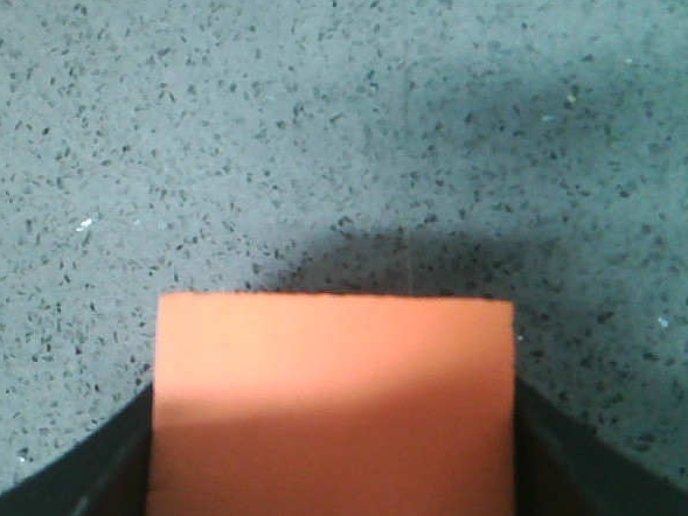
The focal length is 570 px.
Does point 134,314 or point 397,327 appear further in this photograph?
point 134,314

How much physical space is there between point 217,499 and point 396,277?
9.6cm

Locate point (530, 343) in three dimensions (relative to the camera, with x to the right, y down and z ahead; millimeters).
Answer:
(48, 22, 152)

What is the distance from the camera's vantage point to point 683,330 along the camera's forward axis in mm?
149

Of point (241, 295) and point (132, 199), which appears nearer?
point (241, 295)

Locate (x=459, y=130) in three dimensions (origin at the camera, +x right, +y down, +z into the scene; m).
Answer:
(0.032, -0.036, 0.161)

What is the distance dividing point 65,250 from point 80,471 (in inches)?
4.31

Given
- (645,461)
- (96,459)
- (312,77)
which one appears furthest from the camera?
(312,77)

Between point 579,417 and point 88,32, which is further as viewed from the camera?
point 88,32

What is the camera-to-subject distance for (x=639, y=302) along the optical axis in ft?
0.494

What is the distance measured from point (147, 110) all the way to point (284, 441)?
120 millimetres

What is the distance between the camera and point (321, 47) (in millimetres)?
167

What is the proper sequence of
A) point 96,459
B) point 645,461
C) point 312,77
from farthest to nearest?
point 312,77 > point 645,461 > point 96,459

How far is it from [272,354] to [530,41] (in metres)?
0.121

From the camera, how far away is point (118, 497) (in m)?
0.070

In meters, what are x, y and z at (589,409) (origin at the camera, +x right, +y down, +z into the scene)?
(0.062, 0.038, 0.149)

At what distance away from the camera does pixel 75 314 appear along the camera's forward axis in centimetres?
16.4

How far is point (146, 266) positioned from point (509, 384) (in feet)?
0.364

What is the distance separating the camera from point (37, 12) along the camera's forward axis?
0.178 m

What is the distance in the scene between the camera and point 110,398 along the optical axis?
0.526 feet

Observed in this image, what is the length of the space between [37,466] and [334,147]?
12.1cm

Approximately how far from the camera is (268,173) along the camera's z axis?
0.539 ft

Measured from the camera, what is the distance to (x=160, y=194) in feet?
0.546
